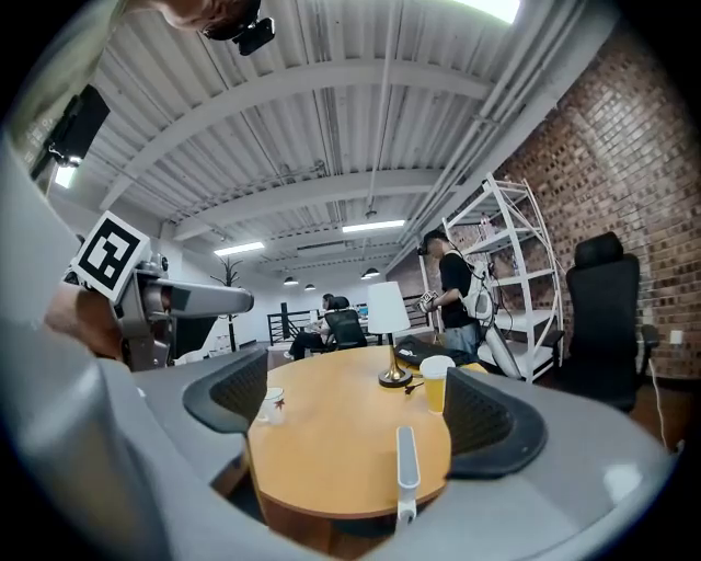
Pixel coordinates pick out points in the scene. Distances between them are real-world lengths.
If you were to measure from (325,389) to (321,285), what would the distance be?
426.0 centimetres

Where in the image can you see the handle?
(406, 469)

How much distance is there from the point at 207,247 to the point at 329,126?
12.195 ft

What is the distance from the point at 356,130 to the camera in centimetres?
150.9

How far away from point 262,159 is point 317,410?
8.124 feet

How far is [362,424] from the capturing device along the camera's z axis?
0.33 meters

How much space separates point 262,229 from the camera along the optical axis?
336.3 centimetres

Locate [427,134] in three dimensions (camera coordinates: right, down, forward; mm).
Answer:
(939, -1778, 1560)

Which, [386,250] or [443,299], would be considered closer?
[443,299]

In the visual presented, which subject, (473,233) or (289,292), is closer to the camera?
(473,233)

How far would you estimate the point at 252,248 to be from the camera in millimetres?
2871

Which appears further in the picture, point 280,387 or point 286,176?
point 286,176

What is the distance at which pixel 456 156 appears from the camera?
147.6 cm

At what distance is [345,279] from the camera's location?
4.72 meters

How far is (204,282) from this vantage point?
122.39 inches

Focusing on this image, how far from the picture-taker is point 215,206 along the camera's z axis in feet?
7.16

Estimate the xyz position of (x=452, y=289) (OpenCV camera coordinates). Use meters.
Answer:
(0.648, 0.088, 0.962)

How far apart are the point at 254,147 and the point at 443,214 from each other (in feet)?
10.53
